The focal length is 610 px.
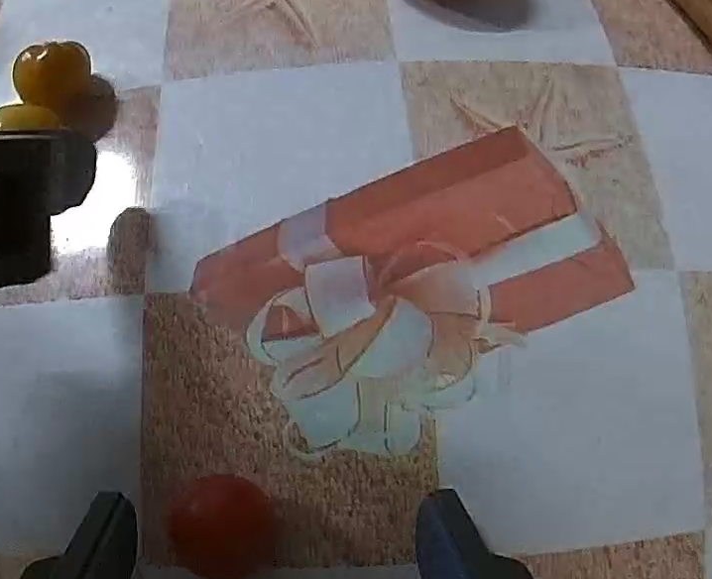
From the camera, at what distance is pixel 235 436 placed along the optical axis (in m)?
0.128

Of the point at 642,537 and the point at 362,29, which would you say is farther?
the point at 362,29

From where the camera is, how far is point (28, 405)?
0.428 feet

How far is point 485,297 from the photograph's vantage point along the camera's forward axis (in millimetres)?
138

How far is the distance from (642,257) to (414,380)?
6.6 centimetres

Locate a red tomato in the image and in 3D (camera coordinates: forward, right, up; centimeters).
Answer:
[221,527], at (10.7, -2.5, -4.5)

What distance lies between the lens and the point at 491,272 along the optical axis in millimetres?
140

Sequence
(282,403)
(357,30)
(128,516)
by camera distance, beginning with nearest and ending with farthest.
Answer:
1. (128,516)
2. (282,403)
3. (357,30)

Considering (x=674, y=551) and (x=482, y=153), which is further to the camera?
(x=482, y=153)

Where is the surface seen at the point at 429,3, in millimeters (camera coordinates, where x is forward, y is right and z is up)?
(167, 24, 85)

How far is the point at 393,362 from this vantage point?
13.4 centimetres

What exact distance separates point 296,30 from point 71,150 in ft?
0.246

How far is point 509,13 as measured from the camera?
0.166 m

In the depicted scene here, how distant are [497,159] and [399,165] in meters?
0.025

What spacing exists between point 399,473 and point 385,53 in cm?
11.0

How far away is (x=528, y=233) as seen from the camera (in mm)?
143

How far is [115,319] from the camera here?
137 mm

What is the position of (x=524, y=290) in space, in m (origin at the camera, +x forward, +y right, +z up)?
(0.138, 0.039, 0.000)
